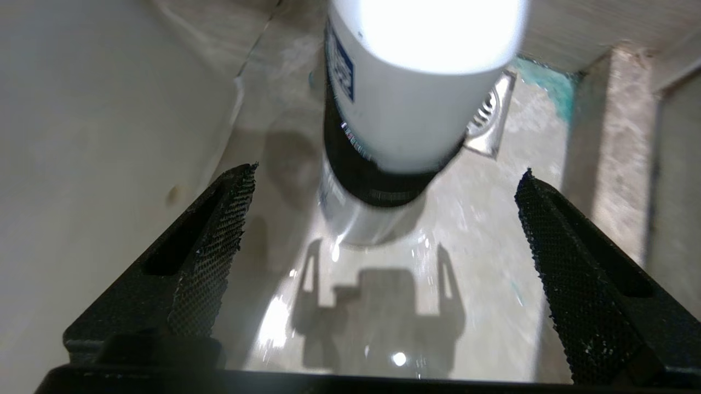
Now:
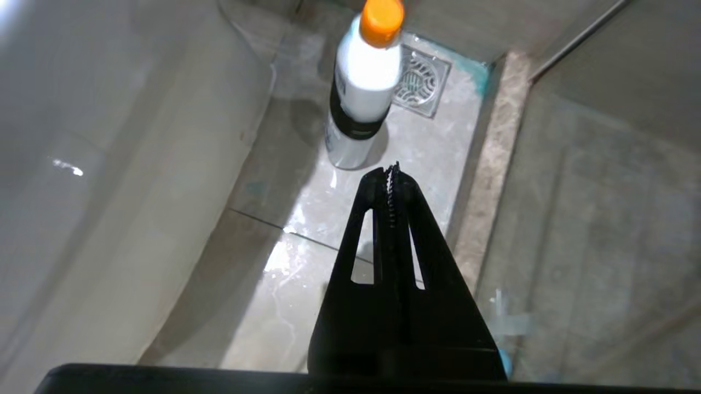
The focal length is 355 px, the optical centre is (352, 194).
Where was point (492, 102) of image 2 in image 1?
[598, 128]
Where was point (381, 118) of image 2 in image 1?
[441, 160]
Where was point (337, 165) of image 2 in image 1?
[342, 238]
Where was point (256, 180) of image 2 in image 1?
hidden
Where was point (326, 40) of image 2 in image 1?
[322, 43]
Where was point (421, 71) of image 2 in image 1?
hidden
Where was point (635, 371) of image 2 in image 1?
out of view
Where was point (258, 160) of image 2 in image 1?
hidden
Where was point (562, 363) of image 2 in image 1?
out of view
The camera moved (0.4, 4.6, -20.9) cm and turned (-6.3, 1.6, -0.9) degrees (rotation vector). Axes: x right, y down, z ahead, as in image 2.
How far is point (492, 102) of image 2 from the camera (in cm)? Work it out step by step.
In image 1: (598, 128)
Lens distortion: small
With the camera's turn undone = (598, 128) rotated by (6.3, -1.6, 0.9) degrees = (591, 92)
Disparity in x = 591 - 492 = 99 px
Pixels from centre = 591 - 352 = 239 px
Depth = (focal length · move right - pixels from centre · move ahead) / disparity = (355 · 0.4 - 239 · (-20.9)) / 99 = (142 - (-4995.1)) / 99 = 5137.1 / 99 = 51.9 cm
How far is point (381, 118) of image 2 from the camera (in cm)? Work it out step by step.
In image 1: (441, 160)
Lens distortion: small
With the camera's turn undone = (441, 160) rotated by (6.3, -1.6, 0.9) degrees = (433, 122)
Disparity in x = 433 - 381 = 52 px
Pixels from centre = 433 - 352 = 81 px
Depth = (focal length · move right - pixels from centre · move ahead) / disparity = (355 · 0.4 - 81 · (-20.9)) / 52 = (142 - (-1692.9)) / 52 = 1834.9 / 52 = 35.3 cm
